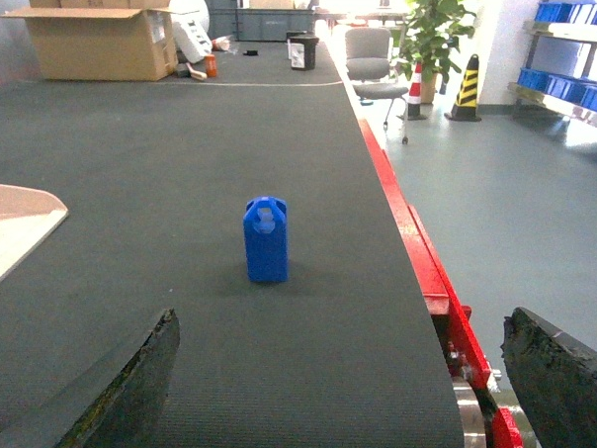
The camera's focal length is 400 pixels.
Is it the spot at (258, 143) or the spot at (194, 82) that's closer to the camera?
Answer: The spot at (258, 143)
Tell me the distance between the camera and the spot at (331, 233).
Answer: About 56.2cm
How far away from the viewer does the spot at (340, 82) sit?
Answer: About 154.7cm
